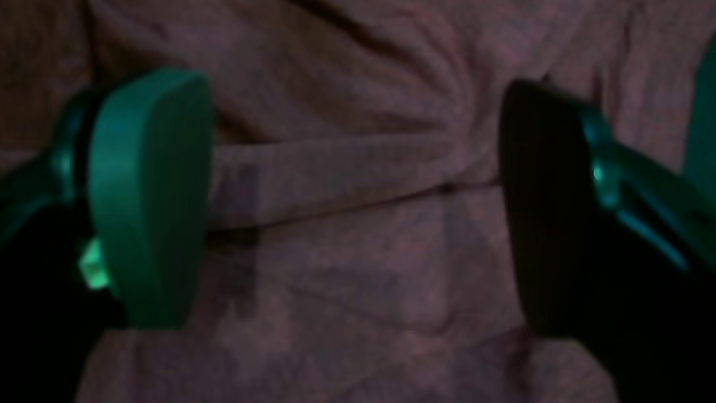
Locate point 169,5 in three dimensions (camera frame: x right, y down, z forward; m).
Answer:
(-0.059, -0.061, 0.181)

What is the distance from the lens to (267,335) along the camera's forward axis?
7.76 inches

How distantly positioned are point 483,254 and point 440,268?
15mm

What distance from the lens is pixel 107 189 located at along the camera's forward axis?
0.073 m

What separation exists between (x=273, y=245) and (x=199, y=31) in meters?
0.072

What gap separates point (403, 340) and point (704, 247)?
143mm

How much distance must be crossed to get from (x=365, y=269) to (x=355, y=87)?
0.196ft

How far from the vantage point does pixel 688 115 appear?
0.673 feet

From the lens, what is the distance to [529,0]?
185mm

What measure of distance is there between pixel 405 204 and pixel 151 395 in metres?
0.103

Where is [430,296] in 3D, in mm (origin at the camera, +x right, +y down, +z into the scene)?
(24, 31, 200)

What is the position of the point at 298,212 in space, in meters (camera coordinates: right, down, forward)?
(-0.020, 0.003, 0.193)

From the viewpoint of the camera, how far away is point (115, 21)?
0.174m

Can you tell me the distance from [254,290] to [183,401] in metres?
0.043

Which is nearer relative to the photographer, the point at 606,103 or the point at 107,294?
the point at 107,294

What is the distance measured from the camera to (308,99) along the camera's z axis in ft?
0.624

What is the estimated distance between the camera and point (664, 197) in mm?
73

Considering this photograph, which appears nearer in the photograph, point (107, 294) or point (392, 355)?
point (107, 294)

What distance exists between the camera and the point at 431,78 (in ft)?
0.631

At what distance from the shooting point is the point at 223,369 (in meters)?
0.197

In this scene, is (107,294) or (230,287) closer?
(107,294)
